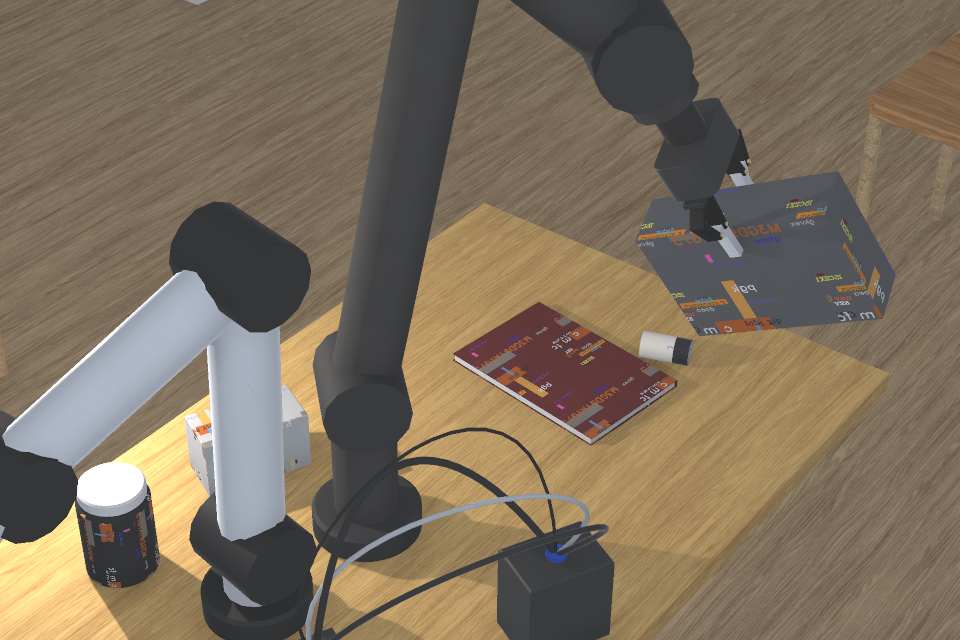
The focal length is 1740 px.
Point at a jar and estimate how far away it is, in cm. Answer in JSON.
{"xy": [117, 525], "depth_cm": 177.8}
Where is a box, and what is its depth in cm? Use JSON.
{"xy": [780, 260], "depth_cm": 174.4}
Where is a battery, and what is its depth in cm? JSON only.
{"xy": [665, 348], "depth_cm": 213.7}
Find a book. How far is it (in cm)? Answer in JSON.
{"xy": [565, 372], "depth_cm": 212.2}
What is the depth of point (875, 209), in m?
3.978
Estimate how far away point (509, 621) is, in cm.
176.5
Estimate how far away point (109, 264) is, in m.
3.778
